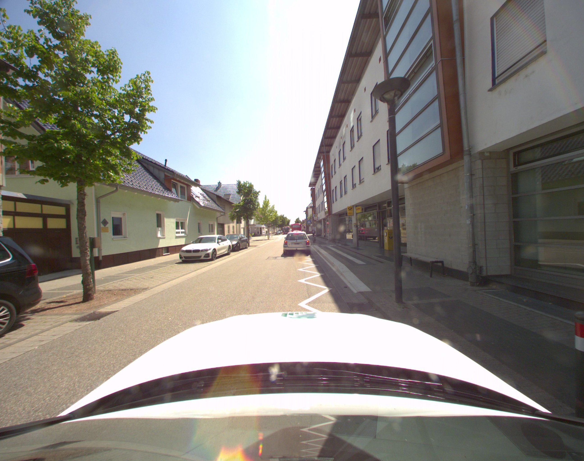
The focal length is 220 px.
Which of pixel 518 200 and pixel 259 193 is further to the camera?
pixel 259 193

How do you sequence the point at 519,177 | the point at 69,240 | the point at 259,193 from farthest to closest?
the point at 259,193
the point at 69,240
the point at 519,177

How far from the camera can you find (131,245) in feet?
40.8

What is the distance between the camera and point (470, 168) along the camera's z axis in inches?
204

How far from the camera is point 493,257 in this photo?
5.07 m

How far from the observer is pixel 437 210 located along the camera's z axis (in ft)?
21.3

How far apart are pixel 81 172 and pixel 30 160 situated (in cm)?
84

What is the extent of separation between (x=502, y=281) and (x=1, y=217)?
13915mm

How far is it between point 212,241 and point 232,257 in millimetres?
1619

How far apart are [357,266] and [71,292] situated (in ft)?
28.8

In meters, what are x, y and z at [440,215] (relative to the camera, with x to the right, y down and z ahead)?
(4.18, -0.38, 6.33)

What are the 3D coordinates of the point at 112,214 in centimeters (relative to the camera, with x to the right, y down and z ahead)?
(-951, -73, 1130)

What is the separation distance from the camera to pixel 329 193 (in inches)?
987

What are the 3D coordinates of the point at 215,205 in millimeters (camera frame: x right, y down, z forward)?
(-9495, -2790, 25734)

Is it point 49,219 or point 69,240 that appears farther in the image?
point 69,240

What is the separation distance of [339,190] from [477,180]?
1555cm

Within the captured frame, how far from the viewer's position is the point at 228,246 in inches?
597

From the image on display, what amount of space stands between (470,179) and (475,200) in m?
0.52

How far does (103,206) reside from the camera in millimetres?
10701

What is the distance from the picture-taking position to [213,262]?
38.5 ft

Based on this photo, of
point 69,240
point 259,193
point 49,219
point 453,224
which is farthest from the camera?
point 259,193

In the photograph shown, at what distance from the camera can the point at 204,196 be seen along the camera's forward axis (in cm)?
2689

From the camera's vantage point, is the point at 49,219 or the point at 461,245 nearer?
the point at 461,245
